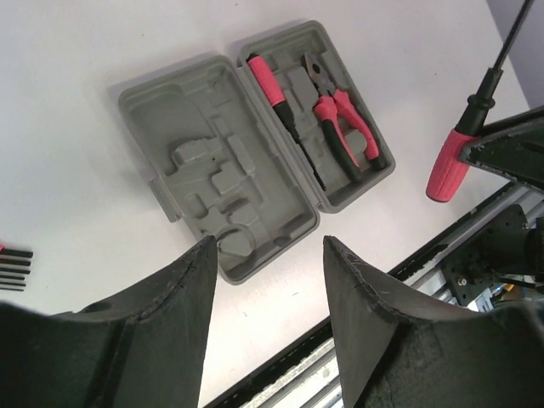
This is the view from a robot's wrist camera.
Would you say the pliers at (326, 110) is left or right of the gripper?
For the pliers at (326, 110), it's right.
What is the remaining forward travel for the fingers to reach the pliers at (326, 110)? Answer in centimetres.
23.7 cm forward.
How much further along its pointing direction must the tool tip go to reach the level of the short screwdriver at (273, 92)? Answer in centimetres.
Still 23.0 cm.
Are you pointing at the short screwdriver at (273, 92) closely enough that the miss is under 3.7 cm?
no
